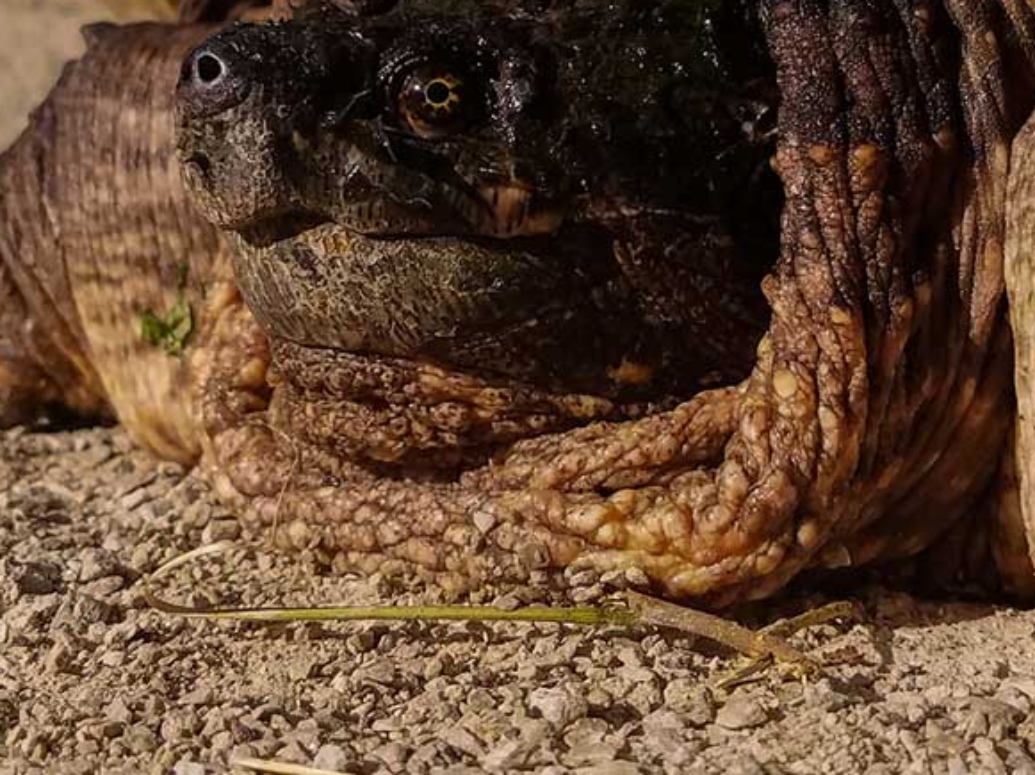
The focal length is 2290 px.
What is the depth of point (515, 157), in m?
0.362
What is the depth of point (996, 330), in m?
0.372
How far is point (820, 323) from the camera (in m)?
0.362
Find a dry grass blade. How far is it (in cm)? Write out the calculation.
Location: (396, 617)
Opposite edges: (139, 606), (636, 617)
Apparent size = √((636 − 139)² + (617 − 606)²) = 497 px
True size ≈ 8.0 cm
Distance from the camera = focal length × true size / apparent size = 2290 × 8.0 / 497 = 36.9 cm
